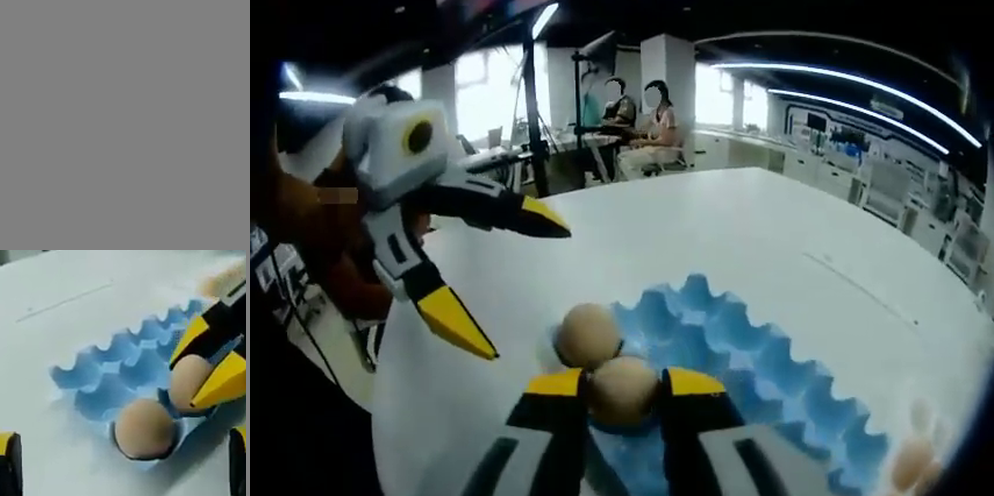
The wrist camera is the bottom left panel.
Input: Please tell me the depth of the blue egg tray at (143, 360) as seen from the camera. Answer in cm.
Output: 24.3 cm
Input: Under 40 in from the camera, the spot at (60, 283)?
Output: yes
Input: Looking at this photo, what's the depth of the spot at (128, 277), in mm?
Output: 551 mm
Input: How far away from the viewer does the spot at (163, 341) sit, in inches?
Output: 10.6 in
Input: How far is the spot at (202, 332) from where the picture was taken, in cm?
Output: 18.9 cm
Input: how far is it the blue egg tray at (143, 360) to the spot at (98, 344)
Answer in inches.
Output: 4.2 in
